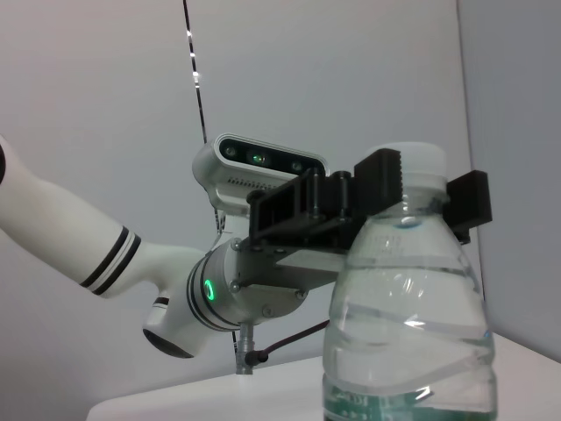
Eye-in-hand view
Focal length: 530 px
Question: How far does the camera sit from the spot at <317, 46>? Answer in a sentence.
Answer: Seen from the camera, the spot at <317, 46> lies at a depth of 76.9 centimeters.

Question: Determine whether the spot at <174, 160> is positioned at a distance of less than 50 centimeters from the camera.
Answer: No

Question: Can you estimate how far the spot at <174, 160> is from the spot at <317, 46>? Answer in a sentence.
Answer: The vector from the spot at <317, 46> to the spot at <174, 160> has a length of 26.3 centimeters.

Question: In this photo, does the spot at <384, 108> lie less than 200 centimeters from the point the shot was taken from?
Answer: Yes

Question: camera to the spot at <389, 17> distance pls
Answer in a sentence.
Answer: Relative to the camera, the spot at <389, 17> sits at a depth of 78.6 centimeters.

Question: Camera-to-spot at <254, 370> range? Answer in a sentence.
Answer: The camera sees the spot at <254, 370> at a depth of 78.2 centimeters.

